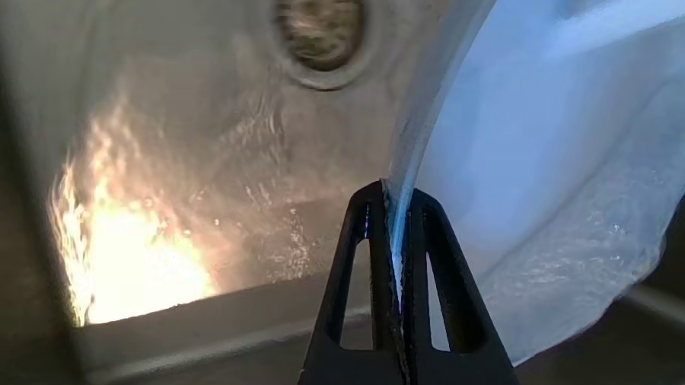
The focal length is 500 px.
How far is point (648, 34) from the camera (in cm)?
17.3
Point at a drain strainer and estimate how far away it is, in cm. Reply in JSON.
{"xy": [324, 10], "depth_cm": 42.2}
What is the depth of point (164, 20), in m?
0.377
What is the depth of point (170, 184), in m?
0.401
